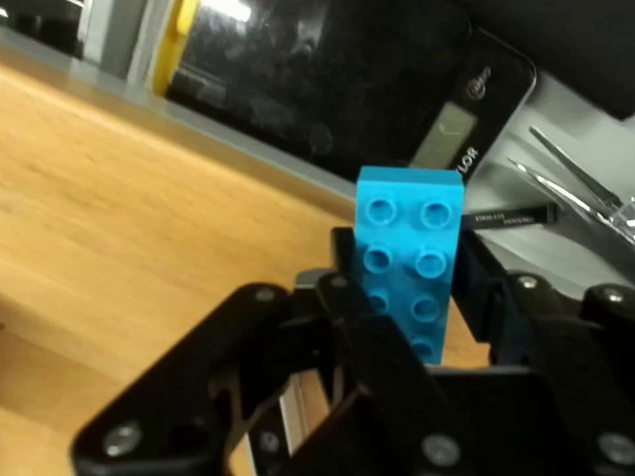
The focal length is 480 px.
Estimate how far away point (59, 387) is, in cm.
25.4
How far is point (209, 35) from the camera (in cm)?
32.0
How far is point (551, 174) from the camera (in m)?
0.339
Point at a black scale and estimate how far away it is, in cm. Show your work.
Position in the image: (359, 81)
Edges: (168, 90), (530, 90)
Apparent size = 530 − 168 = 362 px
Physical size ≈ 24.0 cm
Depth = focal length × physical size / apparent size = 480 × 24.0 / 362 = 31.8 cm
